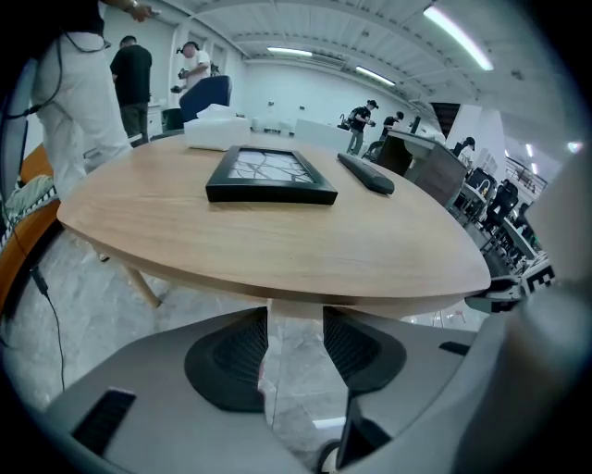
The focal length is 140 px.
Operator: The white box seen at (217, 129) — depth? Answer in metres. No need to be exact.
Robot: around 0.17 metres
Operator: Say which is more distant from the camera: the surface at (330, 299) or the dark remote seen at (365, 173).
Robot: the dark remote seen at (365, 173)
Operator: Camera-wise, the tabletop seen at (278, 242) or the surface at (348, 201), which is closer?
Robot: the tabletop seen at (278, 242)
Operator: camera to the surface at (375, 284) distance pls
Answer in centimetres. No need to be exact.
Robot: around 8 centimetres
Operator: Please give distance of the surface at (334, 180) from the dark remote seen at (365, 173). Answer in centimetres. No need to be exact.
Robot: around 6 centimetres
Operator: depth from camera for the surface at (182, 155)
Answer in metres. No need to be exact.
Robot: around 0.17 metres
